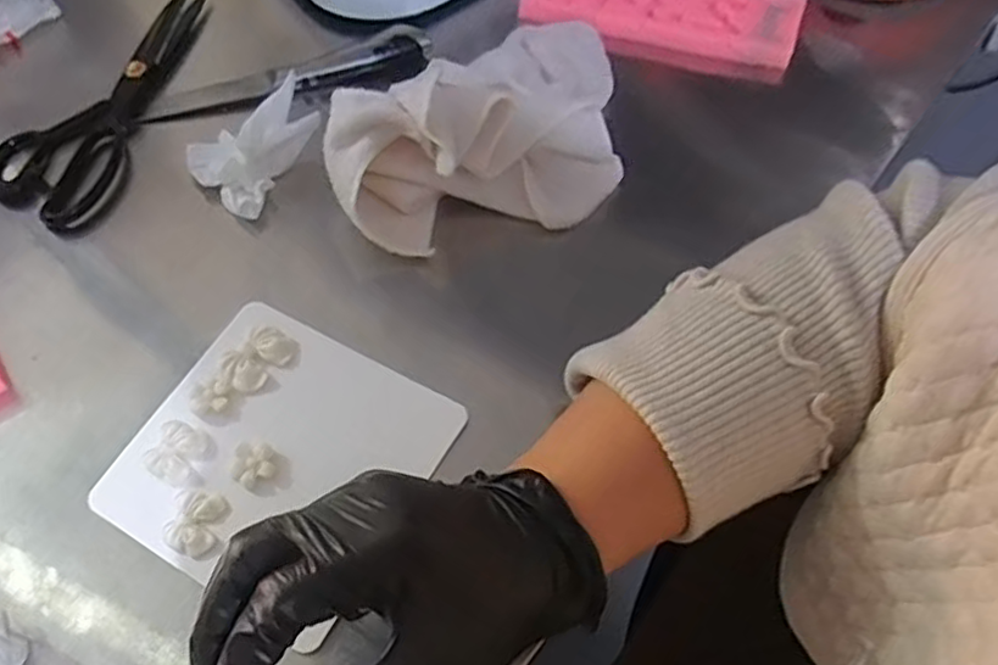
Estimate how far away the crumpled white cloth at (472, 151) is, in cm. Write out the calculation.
Opposite edges: (322, 155), (611, 96)
Real size across the view: about 17.5 cm
Size in the image = sqrt((611 - 322)^2 + (155 - 96)^2) = 295 px
Focal length: about 750 px
Distance = focal length * real size / size in the image = 750 * 17.5 / 295 = 44.5 cm
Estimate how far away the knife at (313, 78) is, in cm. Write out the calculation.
Opposite edges: (147, 125), (428, 37)
Real size across the view: about 19.5 cm
Size in the image = sqrt((428 - 147)^2 + (125 - 37)^2) = 294 px
Distance = focal length * real size / size in the image = 750 * 19.5 / 294 = 49.7 cm
